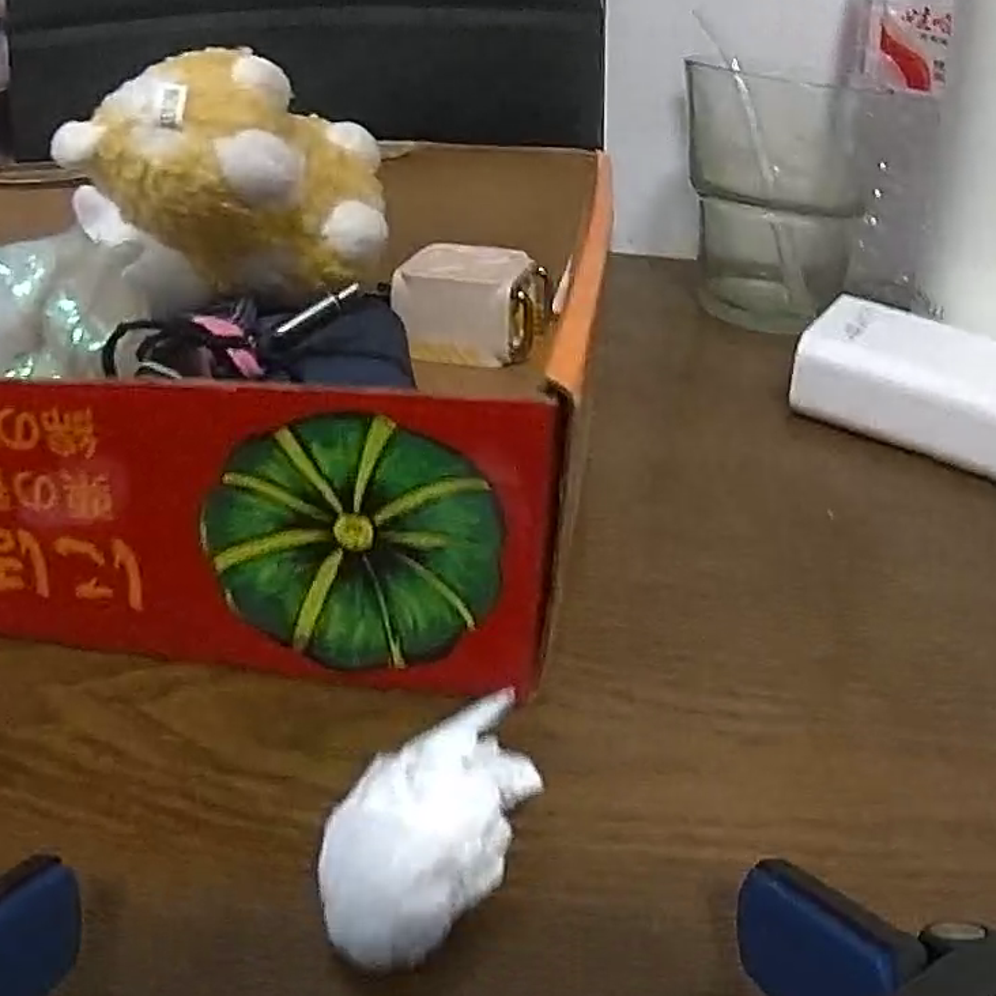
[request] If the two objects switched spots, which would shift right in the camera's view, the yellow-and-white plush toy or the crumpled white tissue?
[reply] the yellow-and-white plush toy
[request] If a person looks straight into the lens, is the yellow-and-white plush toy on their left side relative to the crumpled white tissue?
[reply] no
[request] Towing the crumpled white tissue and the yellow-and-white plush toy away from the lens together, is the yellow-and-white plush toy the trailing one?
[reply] no
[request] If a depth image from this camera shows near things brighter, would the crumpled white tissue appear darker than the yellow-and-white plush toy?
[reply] no
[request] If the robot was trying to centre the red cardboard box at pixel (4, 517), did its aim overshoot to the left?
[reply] no
